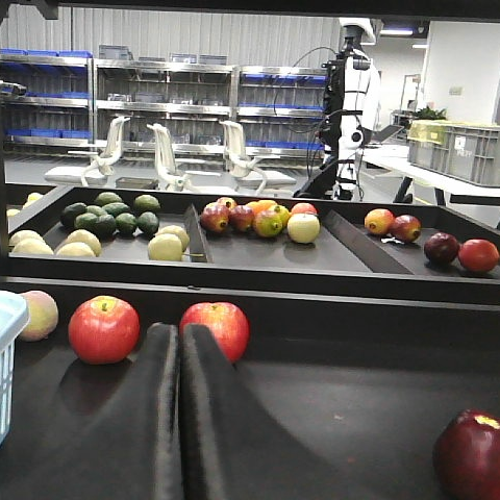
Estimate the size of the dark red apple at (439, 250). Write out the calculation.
Physical size ~ 7.1 cm
Edges: (434, 262), (448, 234)
Size in the image = sqrt((448 - 434)**2 + (262 - 234)**2) = 31 px
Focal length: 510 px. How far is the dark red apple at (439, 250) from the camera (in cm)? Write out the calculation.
Distance = focal length * physical size / size in the image = 510 * 7.1 / 31 = 116.8 cm
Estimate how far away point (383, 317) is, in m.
0.806
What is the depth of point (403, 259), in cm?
125.6
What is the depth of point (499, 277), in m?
1.137
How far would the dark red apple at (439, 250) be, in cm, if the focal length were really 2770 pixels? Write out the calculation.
Distance = focal length * physical size / size in the image = 2770 * 7.1 / 31 = 634.4 cm
